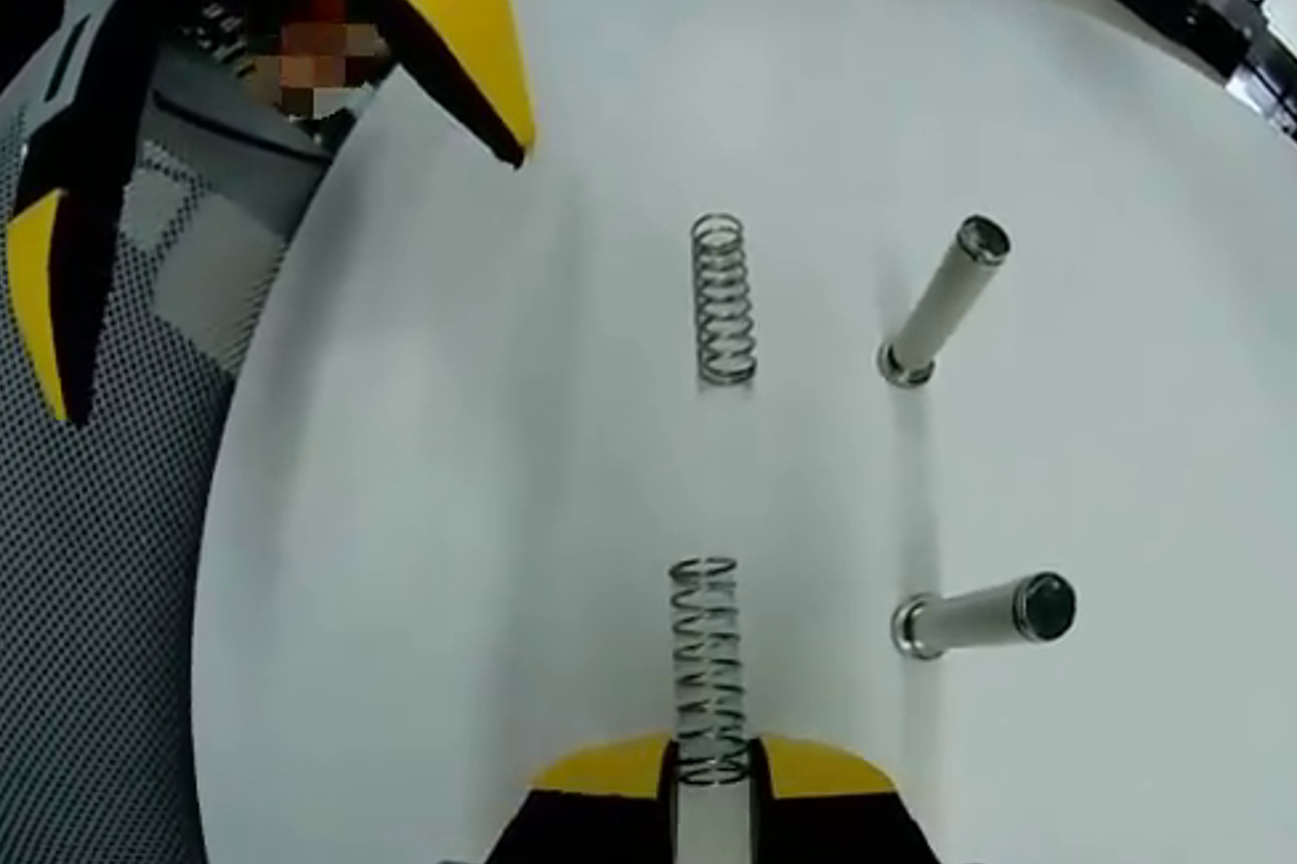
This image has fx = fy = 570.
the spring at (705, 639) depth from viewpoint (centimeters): 13.0
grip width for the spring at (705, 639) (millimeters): 16
